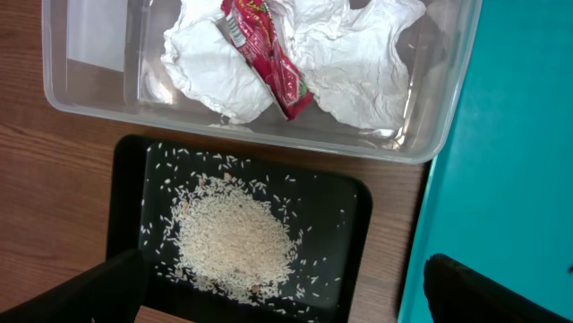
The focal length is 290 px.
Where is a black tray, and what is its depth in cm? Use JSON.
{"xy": [130, 197], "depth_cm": 33.6}
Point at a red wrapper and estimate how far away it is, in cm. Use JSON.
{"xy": [268, 62], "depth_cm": 26.7}
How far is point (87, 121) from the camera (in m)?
0.360
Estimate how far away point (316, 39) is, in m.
0.267
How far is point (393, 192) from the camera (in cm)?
29.1
